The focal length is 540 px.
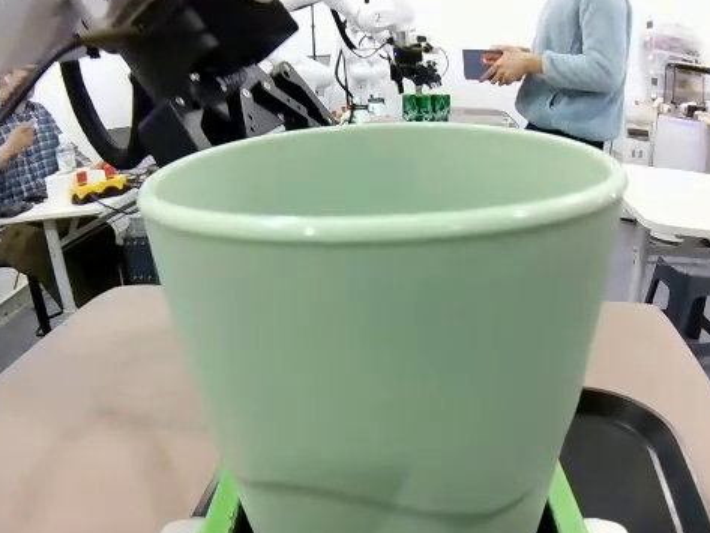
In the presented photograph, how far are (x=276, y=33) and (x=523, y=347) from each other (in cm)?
26.8

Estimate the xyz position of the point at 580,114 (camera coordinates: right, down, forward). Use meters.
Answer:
(0.648, -0.455, 1.452)

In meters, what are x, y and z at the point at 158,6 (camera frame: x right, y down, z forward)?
(-0.108, -0.142, 0.259)

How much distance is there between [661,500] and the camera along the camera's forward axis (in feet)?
0.801

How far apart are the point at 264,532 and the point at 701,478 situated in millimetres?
287

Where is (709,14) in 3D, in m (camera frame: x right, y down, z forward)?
(2.781, -2.123, 3.375)

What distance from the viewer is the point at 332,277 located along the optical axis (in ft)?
0.188

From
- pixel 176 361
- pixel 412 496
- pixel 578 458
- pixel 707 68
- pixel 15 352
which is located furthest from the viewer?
pixel 707 68

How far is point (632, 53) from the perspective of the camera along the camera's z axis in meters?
3.787

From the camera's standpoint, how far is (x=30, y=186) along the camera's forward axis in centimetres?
190.5

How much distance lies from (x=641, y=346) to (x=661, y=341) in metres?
0.024

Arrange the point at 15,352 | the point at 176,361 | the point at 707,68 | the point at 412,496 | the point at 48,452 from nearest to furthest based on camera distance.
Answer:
the point at 412,496, the point at 48,452, the point at 176,361, the point at 15,352, the point at 707,68

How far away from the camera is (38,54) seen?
0.311 meters

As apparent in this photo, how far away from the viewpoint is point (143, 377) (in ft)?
1.347

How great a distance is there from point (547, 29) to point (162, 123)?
1.572m

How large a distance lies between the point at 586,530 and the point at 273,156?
104 mm

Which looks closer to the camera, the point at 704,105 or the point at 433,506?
the point at 433,506

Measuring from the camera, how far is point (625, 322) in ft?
1.482

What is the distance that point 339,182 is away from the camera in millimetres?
127

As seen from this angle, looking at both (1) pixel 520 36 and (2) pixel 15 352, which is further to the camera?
(1) pixel 520 36

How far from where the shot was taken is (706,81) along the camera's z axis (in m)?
3.492
